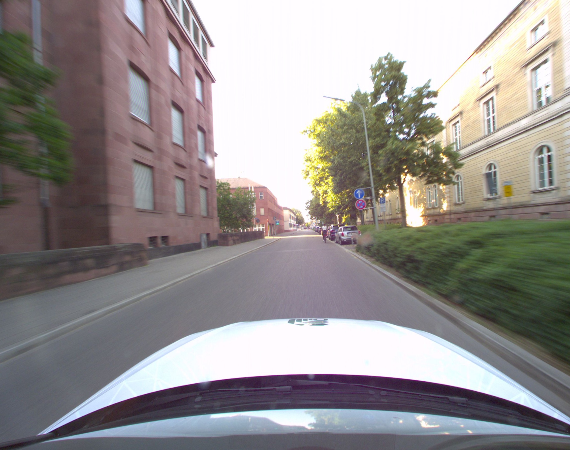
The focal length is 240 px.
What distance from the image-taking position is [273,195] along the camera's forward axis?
2196 inches

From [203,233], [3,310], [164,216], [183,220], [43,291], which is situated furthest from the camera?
[203,233]

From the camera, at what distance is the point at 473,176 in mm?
24933

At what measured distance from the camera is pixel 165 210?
554 inches

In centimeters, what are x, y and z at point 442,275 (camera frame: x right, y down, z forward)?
(333, 105, 488)

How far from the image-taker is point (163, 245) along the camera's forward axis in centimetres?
1417

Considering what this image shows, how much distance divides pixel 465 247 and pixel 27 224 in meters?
13.5

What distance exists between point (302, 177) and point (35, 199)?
106 ft

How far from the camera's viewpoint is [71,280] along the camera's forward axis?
24.6 ft

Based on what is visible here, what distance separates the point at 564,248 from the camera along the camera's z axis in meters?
3.07

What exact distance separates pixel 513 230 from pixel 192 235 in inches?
645

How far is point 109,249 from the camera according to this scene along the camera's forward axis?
29.4 ft

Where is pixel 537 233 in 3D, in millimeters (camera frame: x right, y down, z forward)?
(4717, 155, 4175)

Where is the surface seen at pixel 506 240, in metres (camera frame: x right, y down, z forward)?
(4.10, 0.29, 4.18)

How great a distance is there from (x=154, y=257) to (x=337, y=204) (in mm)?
27381

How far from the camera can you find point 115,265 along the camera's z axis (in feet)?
30.0

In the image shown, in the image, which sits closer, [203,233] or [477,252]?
[477,252]

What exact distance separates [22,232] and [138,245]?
335 centimetres

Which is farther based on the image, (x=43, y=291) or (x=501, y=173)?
(x=501, y=173)

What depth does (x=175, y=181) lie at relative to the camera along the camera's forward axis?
1599 cm

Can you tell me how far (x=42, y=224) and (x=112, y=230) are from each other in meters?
2.13

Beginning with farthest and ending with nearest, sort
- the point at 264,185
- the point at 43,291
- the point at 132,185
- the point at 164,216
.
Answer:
the point at 264,185 > the point at 164,216 > the point at 132,185 > the point at 43,291

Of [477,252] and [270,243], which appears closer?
[477,252]
